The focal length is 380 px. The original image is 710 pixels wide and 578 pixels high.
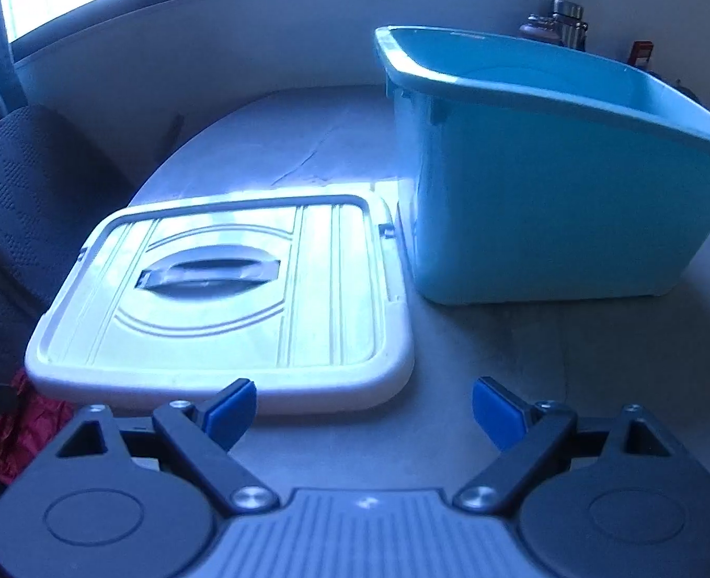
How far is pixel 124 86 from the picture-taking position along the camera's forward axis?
642 mm

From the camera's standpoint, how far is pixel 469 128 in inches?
6.69

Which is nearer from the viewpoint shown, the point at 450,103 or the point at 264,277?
the point at 450,103

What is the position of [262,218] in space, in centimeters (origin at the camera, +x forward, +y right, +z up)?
(35.0, -8.5, 6.5)

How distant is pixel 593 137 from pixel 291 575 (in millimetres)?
214

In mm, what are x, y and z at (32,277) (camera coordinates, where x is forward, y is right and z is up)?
(501, -559, 19)

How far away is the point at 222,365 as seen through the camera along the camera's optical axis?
0.781 feet

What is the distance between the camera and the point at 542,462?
63mm

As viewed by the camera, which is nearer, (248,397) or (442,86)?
(248,397)

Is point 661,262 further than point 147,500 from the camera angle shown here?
Yes

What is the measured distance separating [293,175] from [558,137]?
32.5cm

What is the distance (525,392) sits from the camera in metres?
0.23

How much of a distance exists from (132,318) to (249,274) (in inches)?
4.02

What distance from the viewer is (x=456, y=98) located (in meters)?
0.15

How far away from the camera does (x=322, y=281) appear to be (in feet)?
0.95

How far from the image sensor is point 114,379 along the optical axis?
0.723 ft

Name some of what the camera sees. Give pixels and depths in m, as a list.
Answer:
- white bin lid (224,300): 0.279 m
- metal flask (567,20): 0.537 m
- grey handle (208,272): 0.302 m
- open teal plastic bin (553,190): 0.194 m

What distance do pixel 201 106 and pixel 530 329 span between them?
751 millimetres
